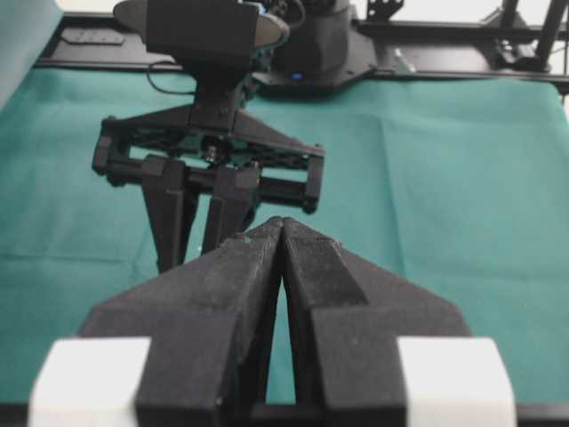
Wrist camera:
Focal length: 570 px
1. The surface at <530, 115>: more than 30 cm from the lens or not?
yes
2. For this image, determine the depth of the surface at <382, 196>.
55.2 cm
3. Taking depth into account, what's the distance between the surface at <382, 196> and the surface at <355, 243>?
7.4 cm
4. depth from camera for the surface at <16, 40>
69.3 cm
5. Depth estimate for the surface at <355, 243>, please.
50.2 cm
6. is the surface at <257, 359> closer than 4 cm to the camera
no
